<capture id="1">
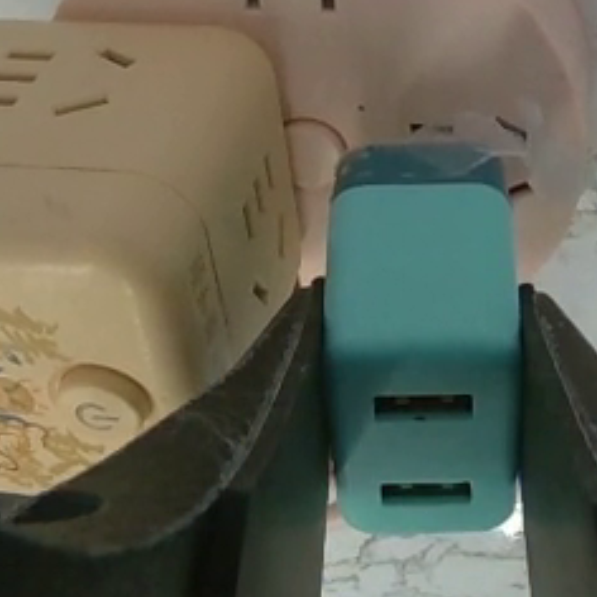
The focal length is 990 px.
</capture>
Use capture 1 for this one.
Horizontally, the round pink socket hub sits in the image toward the right.
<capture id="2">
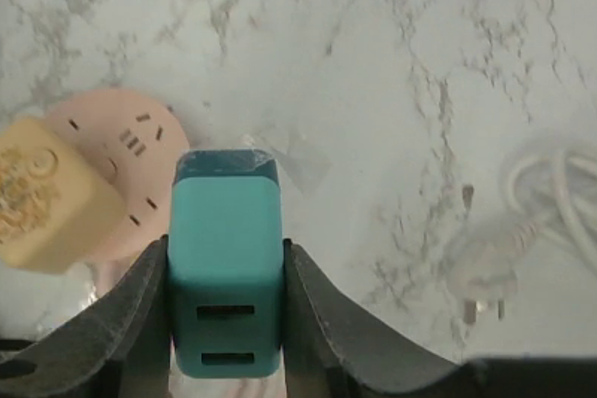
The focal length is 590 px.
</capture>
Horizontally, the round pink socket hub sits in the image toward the left.
